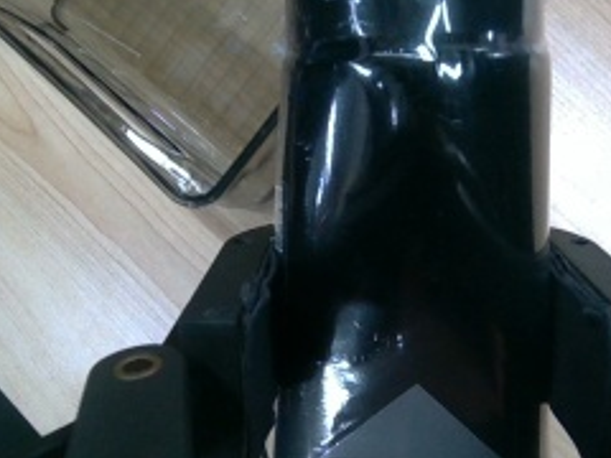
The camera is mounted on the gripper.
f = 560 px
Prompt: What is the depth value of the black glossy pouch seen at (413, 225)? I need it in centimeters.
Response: 7.3 cm.

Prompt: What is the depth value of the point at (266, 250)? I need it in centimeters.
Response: 9.1 cm.

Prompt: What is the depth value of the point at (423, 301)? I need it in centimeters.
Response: 7.4 cm.

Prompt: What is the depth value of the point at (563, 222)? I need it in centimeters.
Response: 19.9 cm.

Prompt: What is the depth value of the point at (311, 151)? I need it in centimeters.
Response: 7.7 cm.

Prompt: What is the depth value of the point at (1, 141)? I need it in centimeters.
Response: 27.1 cm.

